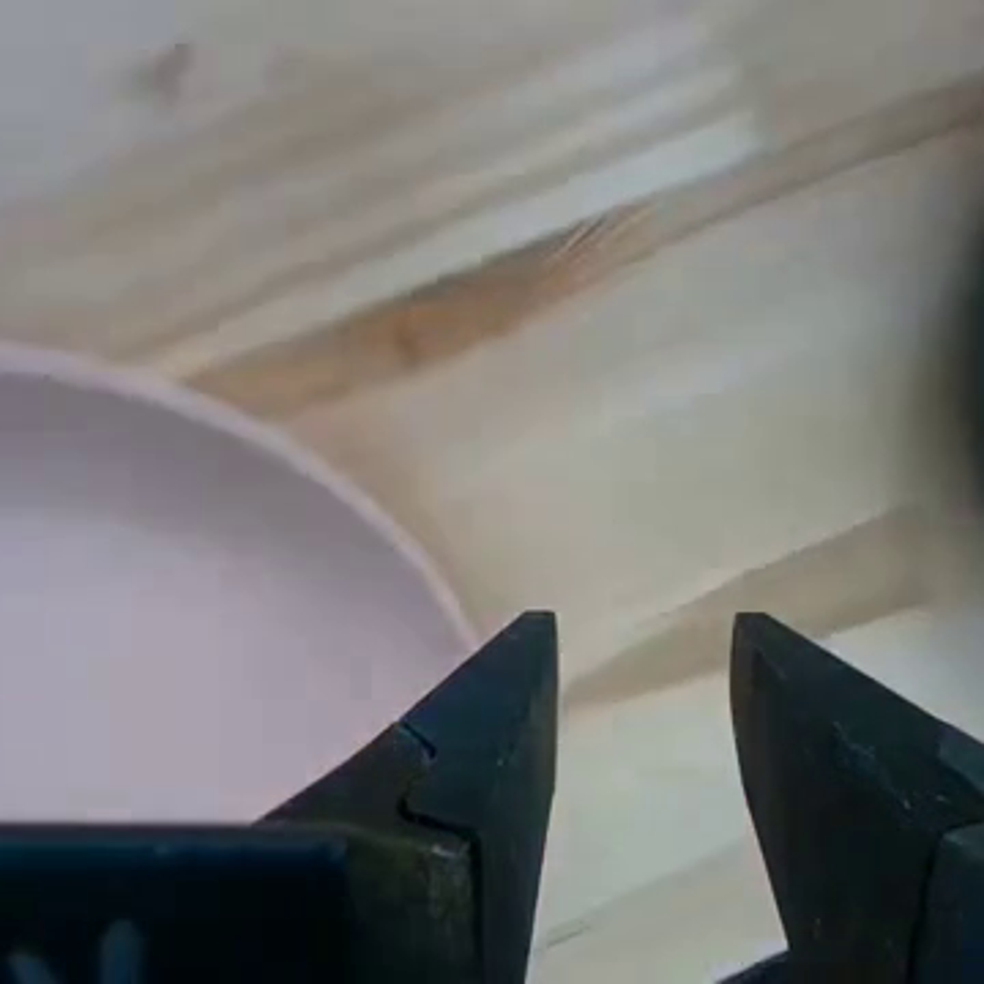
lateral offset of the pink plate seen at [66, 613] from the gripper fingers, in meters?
Left 0.117 m
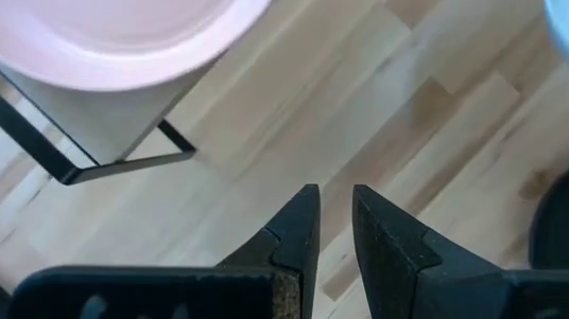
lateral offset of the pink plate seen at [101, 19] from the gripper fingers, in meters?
Left 0.128 m
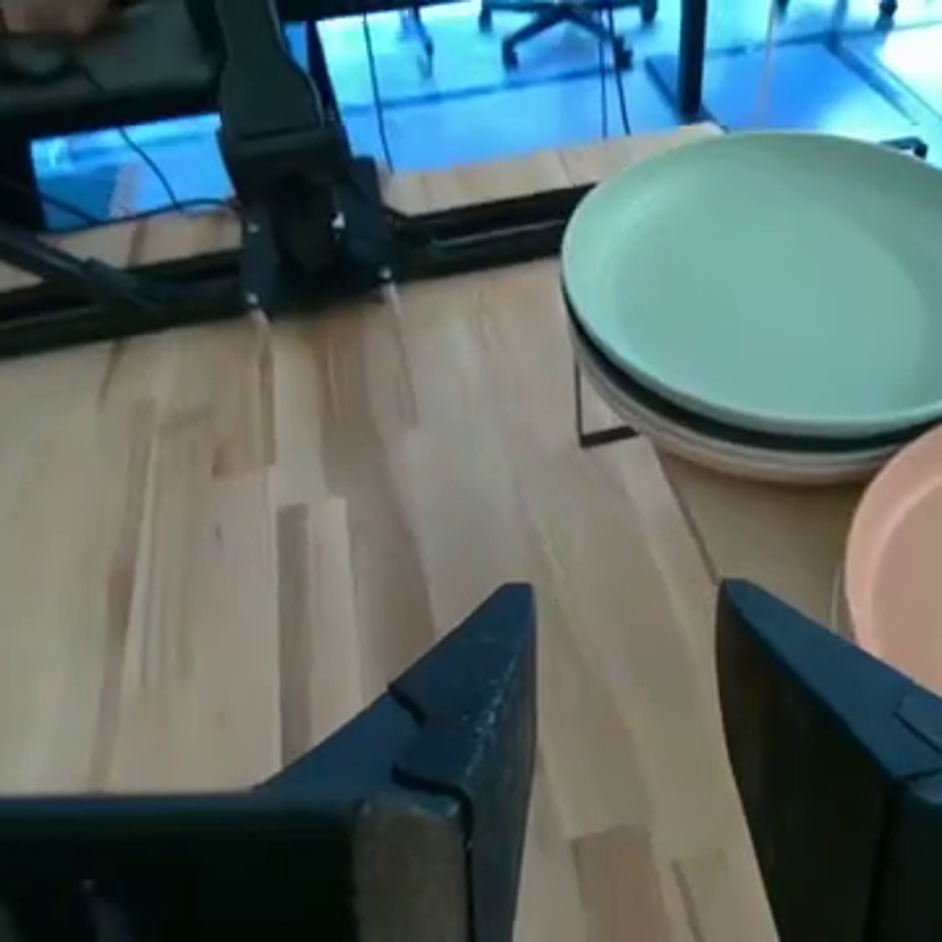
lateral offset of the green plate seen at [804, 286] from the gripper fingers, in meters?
Right 0.105 m
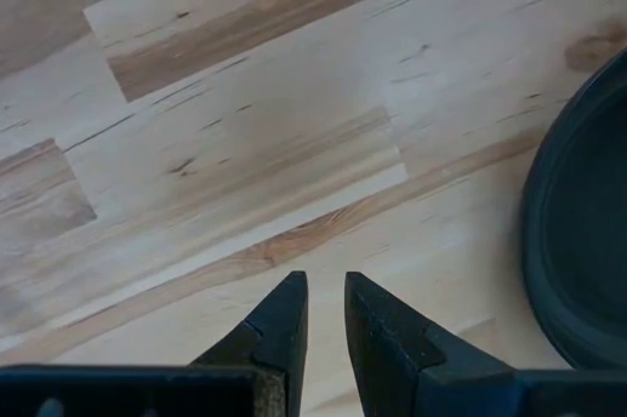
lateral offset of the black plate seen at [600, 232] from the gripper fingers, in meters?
Right 0.155 m
